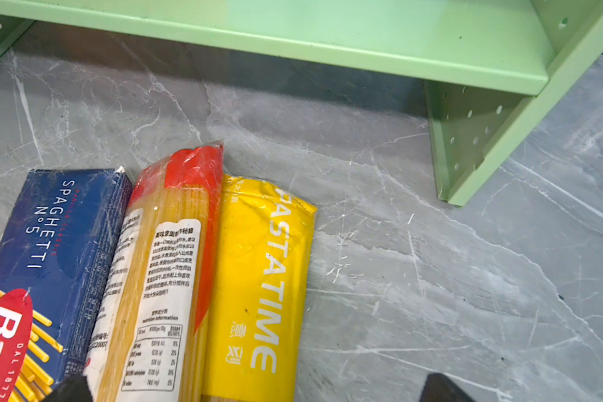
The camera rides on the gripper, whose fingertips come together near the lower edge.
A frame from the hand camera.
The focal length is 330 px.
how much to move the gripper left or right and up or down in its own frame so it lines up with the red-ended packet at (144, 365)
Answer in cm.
5.7 cm left; 5.6 cm down.
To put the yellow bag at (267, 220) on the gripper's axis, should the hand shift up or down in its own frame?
Down.
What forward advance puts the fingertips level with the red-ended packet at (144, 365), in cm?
Approx. 5.3 cm.
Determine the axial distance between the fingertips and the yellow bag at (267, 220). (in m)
Roughly 0.146 m.
